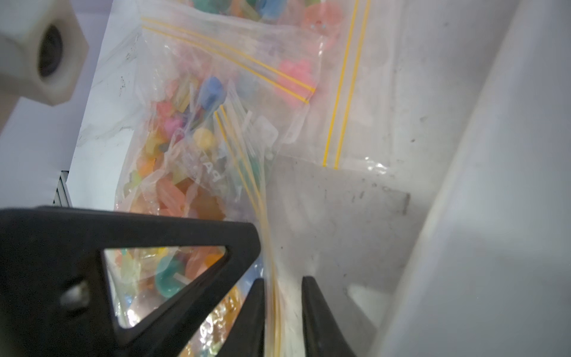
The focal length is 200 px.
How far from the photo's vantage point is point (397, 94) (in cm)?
8.9

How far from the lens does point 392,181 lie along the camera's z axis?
88 mm

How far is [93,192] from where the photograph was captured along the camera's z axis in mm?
314

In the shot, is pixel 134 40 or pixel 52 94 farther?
pixel 134 40

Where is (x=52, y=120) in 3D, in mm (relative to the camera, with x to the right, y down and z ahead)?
(-466, -102, 404)

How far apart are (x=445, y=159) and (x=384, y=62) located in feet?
0.160

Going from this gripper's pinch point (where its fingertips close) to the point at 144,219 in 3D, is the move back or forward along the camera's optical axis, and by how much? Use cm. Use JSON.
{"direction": "back", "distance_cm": 2.7}

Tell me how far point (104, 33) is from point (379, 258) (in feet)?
1.932

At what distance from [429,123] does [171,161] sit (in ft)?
0.511

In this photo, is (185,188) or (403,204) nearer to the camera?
(403,204)

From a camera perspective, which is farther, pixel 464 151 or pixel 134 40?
pixel 134 40

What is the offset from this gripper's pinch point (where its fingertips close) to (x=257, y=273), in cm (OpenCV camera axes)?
(-1.5, 0.4, 2.4)

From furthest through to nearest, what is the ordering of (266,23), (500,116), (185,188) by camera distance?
(185,188) > (266,23) > (500,116)

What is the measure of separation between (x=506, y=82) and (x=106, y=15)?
60.1cm

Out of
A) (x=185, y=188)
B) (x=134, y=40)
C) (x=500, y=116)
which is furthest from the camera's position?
(x=134, y=40)

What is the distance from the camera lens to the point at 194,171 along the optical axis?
0.441 ft

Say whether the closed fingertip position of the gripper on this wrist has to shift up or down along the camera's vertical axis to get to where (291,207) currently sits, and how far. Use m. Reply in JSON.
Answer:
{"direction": "up", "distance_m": 0.033}

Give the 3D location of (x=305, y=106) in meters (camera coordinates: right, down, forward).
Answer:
(0.013, -0.035, 0.108)

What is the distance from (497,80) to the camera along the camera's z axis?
7.0 cm

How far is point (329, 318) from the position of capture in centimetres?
6.9

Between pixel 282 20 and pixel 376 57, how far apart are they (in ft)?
0.180

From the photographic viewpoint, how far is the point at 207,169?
0.426ft

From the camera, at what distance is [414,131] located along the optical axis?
0.084 metres

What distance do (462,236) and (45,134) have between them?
2.124ft

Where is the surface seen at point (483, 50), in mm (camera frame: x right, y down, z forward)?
(75, -43, 73)

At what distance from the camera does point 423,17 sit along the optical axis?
87 millimetres

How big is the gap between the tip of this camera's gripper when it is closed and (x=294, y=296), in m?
0.018
